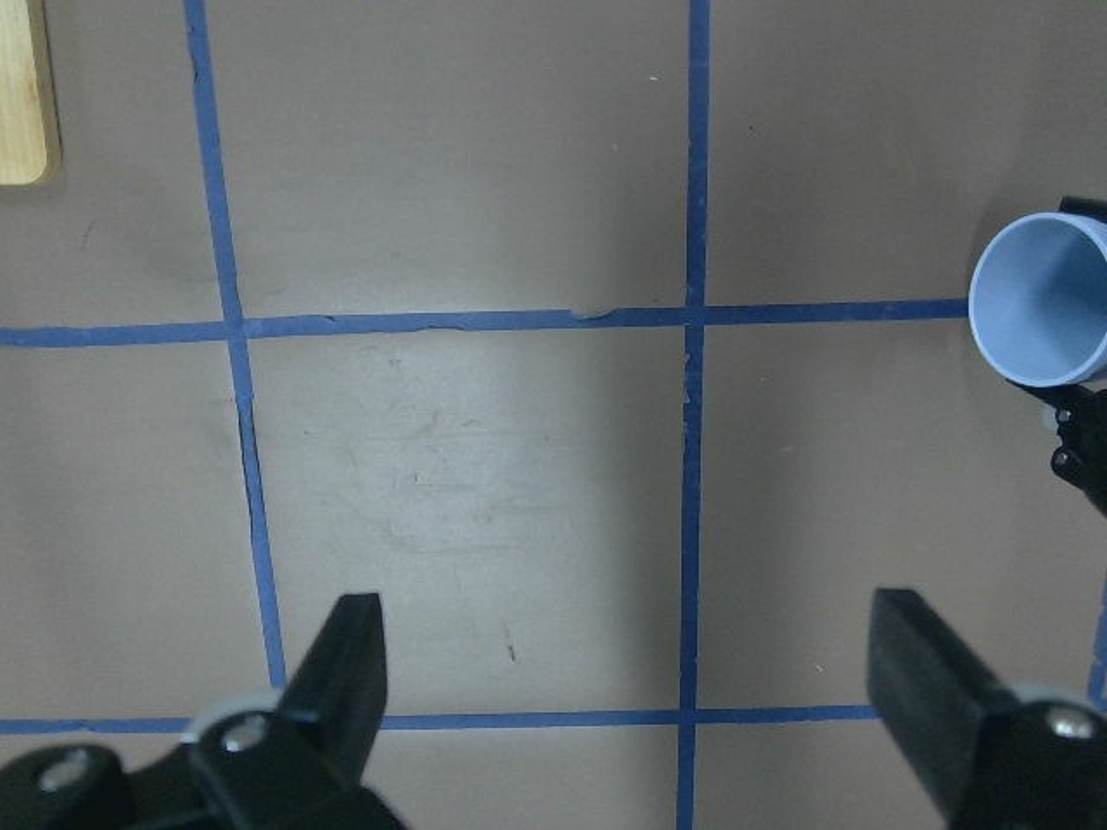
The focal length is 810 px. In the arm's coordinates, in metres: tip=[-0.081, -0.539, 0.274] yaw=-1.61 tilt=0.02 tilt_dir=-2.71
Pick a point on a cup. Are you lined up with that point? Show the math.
Cup: at (1040, 277)
Spot straight below the gripper: (595, 369)
Error right in the picture: about 0.213 m
Error up in the picture: about 0.045 m
Picture right, in the arm's axes = (cos(yaw), sin(yaw)) = (cos(-1.61), sin(-1.61)) = (-0.039, -0.999)
Picture up, in the arm's axes = (-sin(yaw), cos(yaw)) = (0.999, -0.039)
Move = error right * picture right + error up * picture up = 0.213 * (-0.039, -0.999) + 0.045 * (0.999, -0.039) = (0.037, -0.215) m
Target = tip + move = (-0.081, -0.539) + (0.037, -0.215) = (-0.044, -0.754) m
Length of the move = sqrt(0.037^2 + (-0.215)^2) = 0.218 m
Lined up (within 0.02 m)? 0.218 >= 0.02, so no
